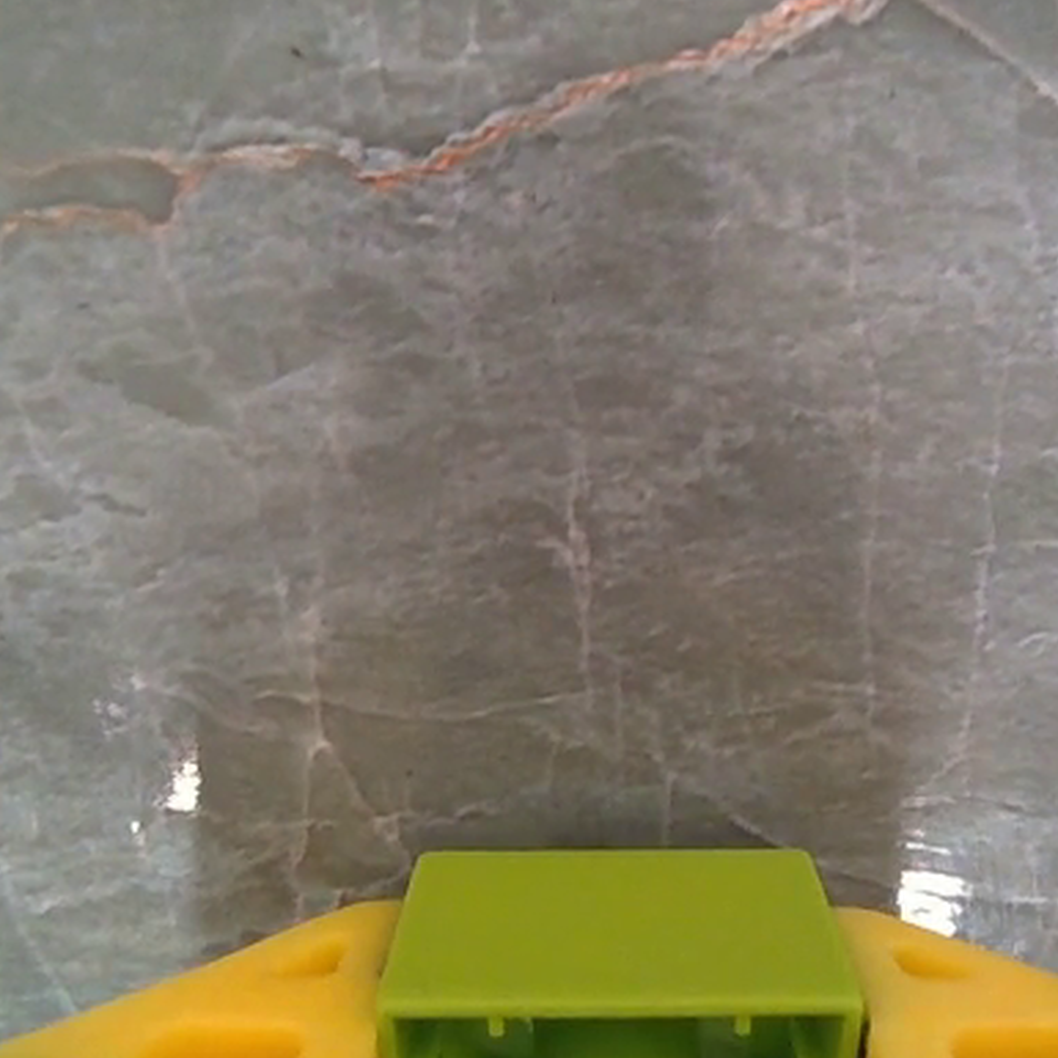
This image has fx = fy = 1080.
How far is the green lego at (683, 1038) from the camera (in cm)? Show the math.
Real size ≈ 3.2 cm
Opposite edges: (380, 1038), (858, 1038)
Size in the image = 858 − 380 = 478 px
Distance from the camera = focal length × real size / size in the image = 1080 × 3.2 / 478 = 7.2 cm
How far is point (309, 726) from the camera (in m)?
0.088
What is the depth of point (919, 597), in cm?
8.9
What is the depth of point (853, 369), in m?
0.084
